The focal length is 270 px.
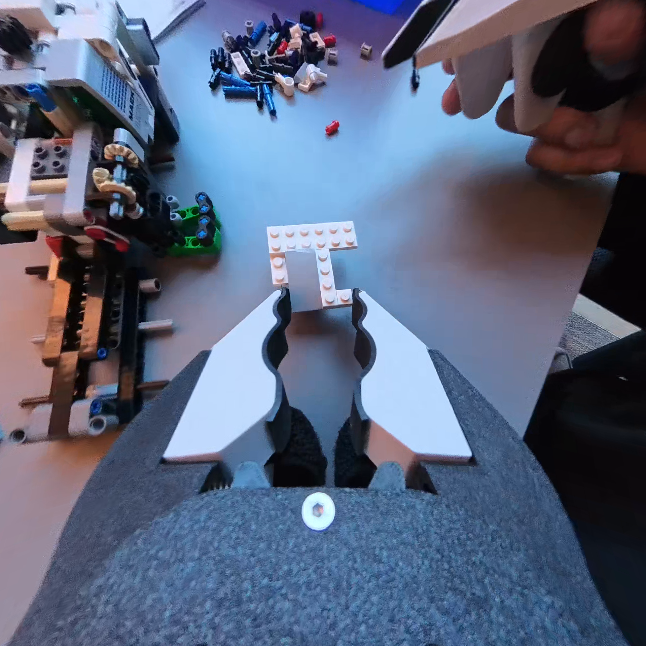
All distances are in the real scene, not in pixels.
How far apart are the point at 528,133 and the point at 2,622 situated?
36.3cm

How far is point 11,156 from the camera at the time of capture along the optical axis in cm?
12.5

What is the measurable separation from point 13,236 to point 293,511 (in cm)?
16.5

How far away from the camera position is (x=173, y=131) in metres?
0.18

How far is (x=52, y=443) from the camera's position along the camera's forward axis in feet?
0.44

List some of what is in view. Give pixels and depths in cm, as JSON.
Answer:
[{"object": "truck model", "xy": [80, 195], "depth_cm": 11.6}, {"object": "bench", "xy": [437, 245], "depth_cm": 17.8}, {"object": "loose pins", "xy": [272, 70], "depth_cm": 20.6}, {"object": "white plate assembly", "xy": [312, 260], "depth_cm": 14.4}]

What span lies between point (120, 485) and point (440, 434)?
0.239ft

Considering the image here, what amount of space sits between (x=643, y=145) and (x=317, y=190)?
0.19m

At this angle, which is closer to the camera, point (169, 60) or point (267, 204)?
point (267, 204)

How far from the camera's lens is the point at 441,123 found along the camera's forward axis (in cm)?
20.7

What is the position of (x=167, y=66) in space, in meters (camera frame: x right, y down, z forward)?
(-0.118, -0.195, 0.206)

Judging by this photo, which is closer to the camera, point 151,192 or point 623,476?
point 151,192

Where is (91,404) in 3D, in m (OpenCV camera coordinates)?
(-0.101, 0.035, 0.118)

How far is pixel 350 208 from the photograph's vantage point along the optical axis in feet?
0.59

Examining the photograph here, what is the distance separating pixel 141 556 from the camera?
44 millimetres

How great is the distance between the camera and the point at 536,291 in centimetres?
17.2

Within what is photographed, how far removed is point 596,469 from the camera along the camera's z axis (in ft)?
0.55

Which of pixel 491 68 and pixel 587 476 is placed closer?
pixel 491 68
